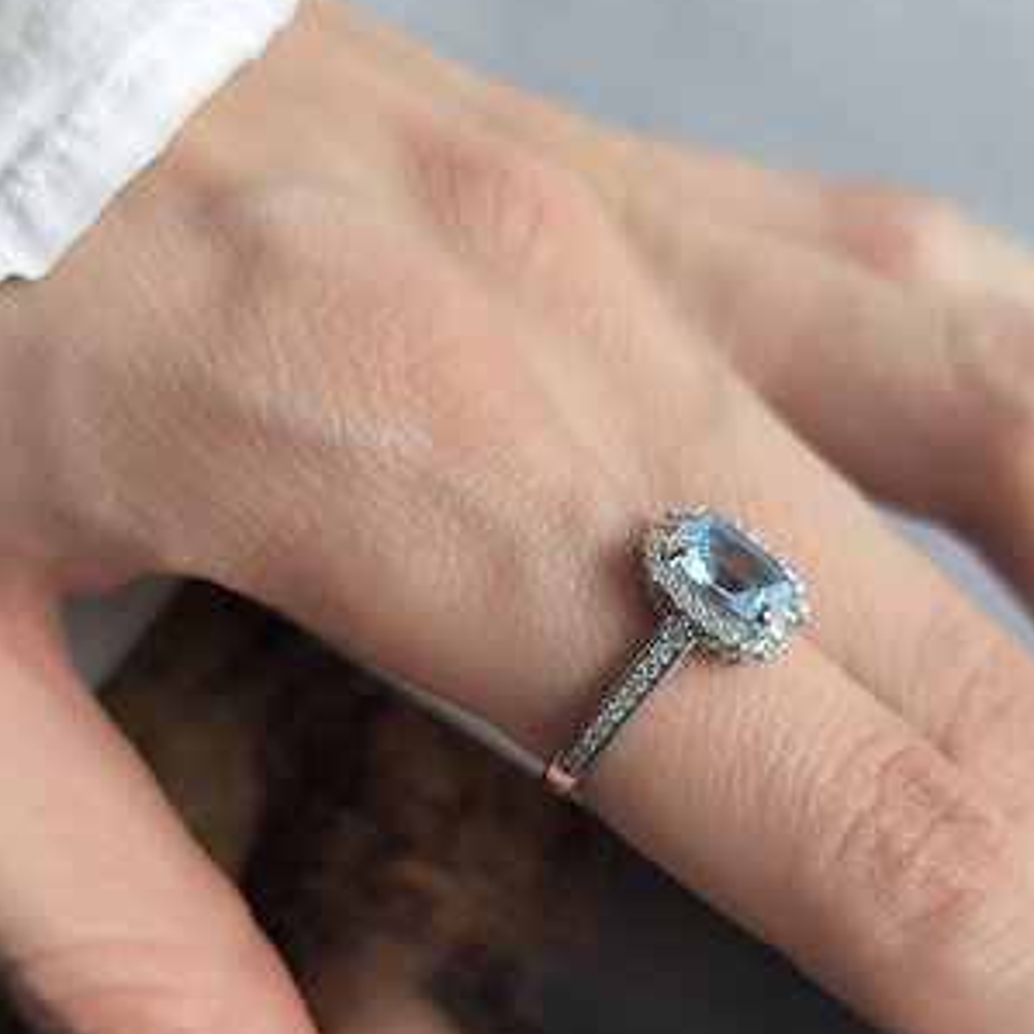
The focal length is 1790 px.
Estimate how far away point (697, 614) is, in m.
0.12
